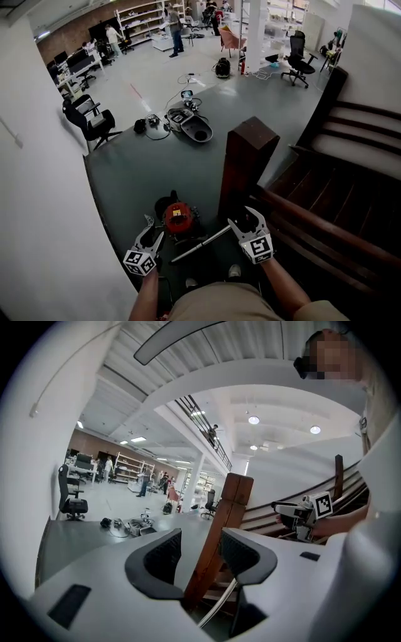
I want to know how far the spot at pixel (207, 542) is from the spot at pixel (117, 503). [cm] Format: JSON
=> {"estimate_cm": 359}
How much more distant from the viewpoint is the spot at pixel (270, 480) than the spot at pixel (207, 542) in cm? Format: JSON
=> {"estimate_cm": 105}
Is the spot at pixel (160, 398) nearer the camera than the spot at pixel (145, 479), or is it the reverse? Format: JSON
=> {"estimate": "spot at pixel (160, 398)"}
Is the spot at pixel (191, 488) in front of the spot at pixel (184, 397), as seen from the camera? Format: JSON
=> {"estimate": false}
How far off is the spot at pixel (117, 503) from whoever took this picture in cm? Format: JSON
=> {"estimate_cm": 263}
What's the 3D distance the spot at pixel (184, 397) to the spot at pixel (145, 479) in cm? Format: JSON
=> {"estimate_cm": 427}
